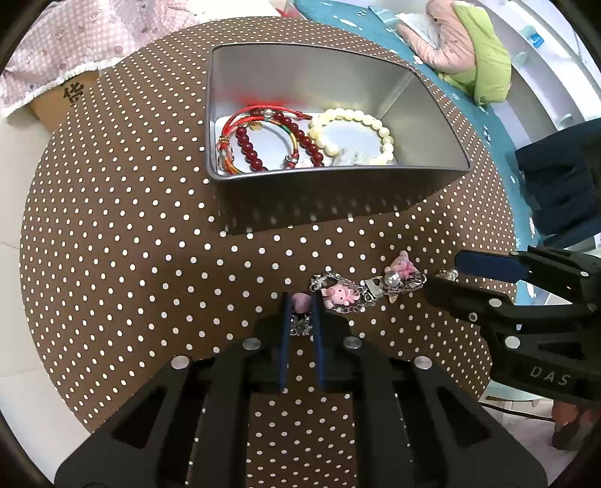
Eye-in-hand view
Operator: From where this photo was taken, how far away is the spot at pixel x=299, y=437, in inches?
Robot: 4.4 inches
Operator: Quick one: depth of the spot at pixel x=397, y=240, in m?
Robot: 0.161 metres
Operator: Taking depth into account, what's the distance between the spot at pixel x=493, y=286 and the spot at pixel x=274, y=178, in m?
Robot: 0.246 metres
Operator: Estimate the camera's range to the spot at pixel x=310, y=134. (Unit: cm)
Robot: 16.0 centimetres
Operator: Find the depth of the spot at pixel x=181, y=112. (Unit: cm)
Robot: 14.6 centimetres
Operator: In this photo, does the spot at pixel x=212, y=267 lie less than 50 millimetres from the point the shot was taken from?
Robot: no
